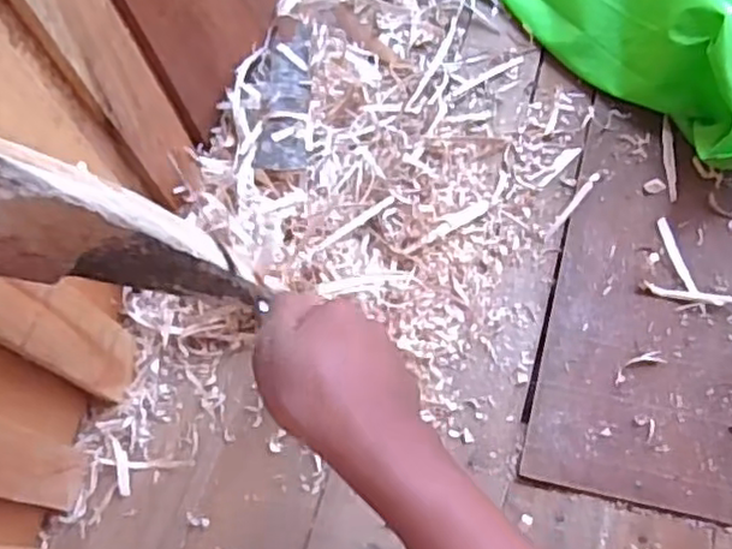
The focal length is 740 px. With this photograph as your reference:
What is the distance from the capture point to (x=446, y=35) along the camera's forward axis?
31.48 inches

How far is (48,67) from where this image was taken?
0.540 metres

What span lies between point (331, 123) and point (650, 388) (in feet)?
1.274

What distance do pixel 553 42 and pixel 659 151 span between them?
0.550ft

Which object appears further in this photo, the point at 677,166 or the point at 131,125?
the point at 677,166

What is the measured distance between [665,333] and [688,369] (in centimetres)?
3.8

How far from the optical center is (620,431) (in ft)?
2.032

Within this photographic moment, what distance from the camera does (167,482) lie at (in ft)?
2.132

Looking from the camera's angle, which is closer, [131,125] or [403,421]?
[403,421]

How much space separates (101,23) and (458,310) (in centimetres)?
36.1

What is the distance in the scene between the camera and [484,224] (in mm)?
707

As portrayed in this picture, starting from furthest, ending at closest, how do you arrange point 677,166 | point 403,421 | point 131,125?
point 677,166 → point 131,125 → point 403,421

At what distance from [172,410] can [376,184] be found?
270 mm

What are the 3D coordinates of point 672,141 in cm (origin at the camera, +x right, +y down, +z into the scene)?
(30.9, -13.4, 71.4)

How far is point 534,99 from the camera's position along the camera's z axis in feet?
2.522

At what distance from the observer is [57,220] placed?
1.047ft

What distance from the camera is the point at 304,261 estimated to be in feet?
2.139

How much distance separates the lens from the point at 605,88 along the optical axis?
74.6 centimetres

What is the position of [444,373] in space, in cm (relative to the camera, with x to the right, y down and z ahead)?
(7.3, 8.9, 66.0)

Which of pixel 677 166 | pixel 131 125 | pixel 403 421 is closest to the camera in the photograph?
pixel 403 421

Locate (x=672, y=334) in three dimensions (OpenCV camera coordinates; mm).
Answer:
(281, 55, 645)

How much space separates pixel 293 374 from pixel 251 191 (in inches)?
12.38
